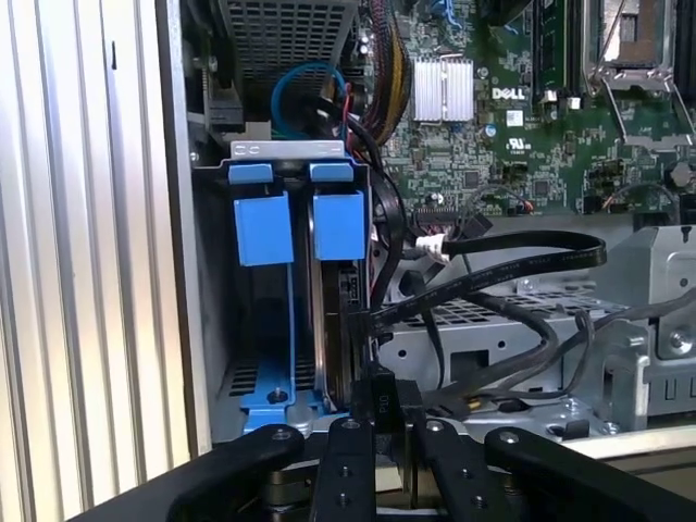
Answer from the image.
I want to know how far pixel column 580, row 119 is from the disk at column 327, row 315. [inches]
10.9 inches

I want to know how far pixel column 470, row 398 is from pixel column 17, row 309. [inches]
12.0 inches

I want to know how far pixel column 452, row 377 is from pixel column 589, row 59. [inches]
10.4 inches

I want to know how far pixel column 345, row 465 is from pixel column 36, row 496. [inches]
13.0 inches

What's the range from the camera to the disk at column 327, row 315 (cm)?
17.9 centimeters

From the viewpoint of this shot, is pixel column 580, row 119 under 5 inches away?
no

